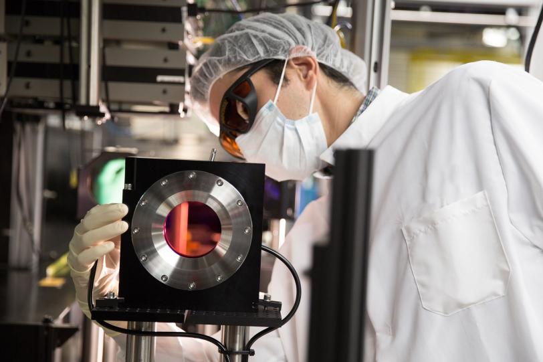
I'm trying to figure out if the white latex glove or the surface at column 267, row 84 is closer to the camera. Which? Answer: The white latex glove
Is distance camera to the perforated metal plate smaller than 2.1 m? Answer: Yes
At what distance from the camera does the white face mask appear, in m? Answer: Approximately 1.334 m
